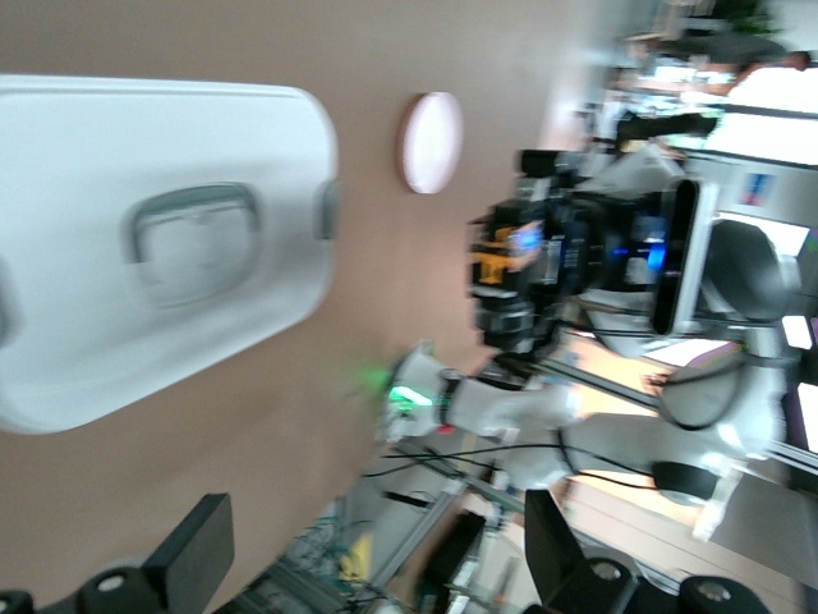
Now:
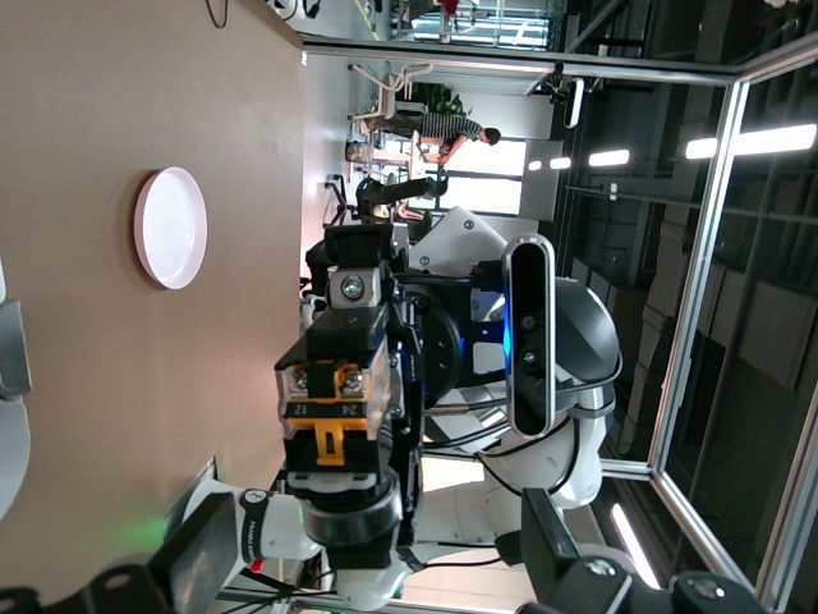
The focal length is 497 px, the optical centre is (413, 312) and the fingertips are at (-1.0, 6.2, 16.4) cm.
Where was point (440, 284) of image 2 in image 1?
[611, 204]
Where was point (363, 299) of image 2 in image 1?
[528, 196]
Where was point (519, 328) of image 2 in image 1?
[670, 248]
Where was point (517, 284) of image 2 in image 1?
[676, 213]
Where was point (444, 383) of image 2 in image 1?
[591, 277]
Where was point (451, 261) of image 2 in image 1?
[630, 189]
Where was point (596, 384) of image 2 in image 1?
[758, 324]
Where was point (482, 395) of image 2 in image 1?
[633, 304]
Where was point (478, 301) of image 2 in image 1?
[642, 224]
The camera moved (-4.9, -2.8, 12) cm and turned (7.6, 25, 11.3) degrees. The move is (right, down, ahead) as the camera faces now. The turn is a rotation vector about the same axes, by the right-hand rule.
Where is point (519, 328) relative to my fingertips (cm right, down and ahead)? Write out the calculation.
Same point in image 1: (670, 248)
Lens distortion: small
Corrected for the turn = (670, 248) rotated by (-7.6, -25, -11.3) degrees = (424, 295)
Parallax in x = 424 − 519 = -95 px
Pixels from centre = 424 − 413 = 11 px
Depth = (focal length × move right − pixels from centre × move ahead) / parallax = (497 × (-4.9) − 11 × 12) / (-95) = (-2435.3 − 132) / (-95) = -2567.3 / (-95) = 27.0 cm
Right of the camera = (x − centre x) × depth / focal length = (519 − 413) × 27.0 / 497 = 5.8 cm
Down from the camera = (y − centre y) × depth / focal length = (328 − 312) × 27.0 / 497 = 0.9 cm
From the fingertips = (right, down, depth) − fingertips = (5.8, 0.9, 27.0) − (-1.0, 6.2, 16.4) = (6.8, -5.3, 10.6) cm
Between the fingers? no
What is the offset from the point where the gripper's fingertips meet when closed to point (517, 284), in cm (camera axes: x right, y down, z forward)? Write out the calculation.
Same point in image 1: (676, 213)
Lens distortion: small
Corrected for the turn = (676, 213) rotated by (-7.6, -25, -11.3) degrees = (422, 264)
Parallax in x = 422 − 517 = -95 px
Pixels from centre = 422 − 413 = 9 px
Depth = (focal length × move right − pixels from centre × move ahead) / parallax = (497 × (-4.9) − 9 × 12) / (-95) = (-2435.3 − 108) / (-95) = -2543.3 / (-95) = 26.8 cm
Right of the camera = (x − centre x) × depth / focal length = (517 − 413) × 26.8 / 497 = 5.6 cm
Down from the camera = (y − centre y) × depth / focal length = (284 − 312) × 26.8 / 497 = -1.5 cm
From the fingertips = (right, down, depth) − fingertips = (5.6, -1.5, 26.8) − (-1.0, 6.2, 16.4) = (6.6, -7.7, 10.4) cm
Between the fingers? no
